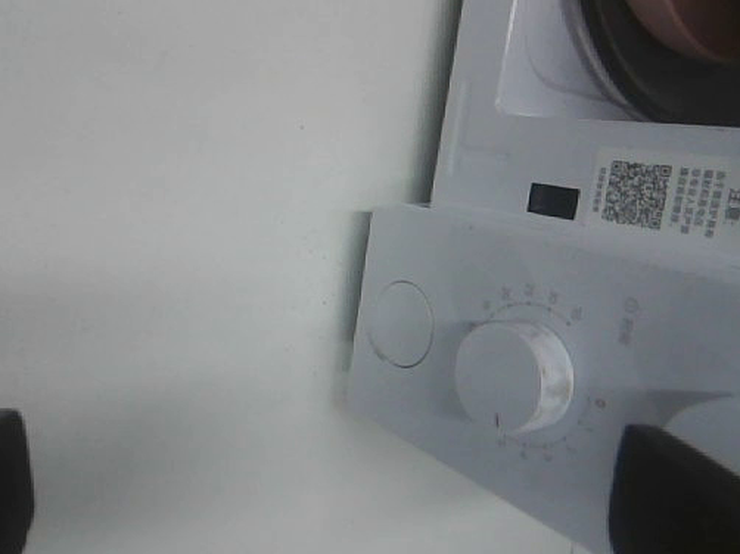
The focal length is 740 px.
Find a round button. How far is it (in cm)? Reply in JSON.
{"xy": [400, 324], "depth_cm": 30.2}
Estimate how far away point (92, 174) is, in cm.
24.9
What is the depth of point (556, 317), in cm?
24.0
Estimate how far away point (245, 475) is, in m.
0.318
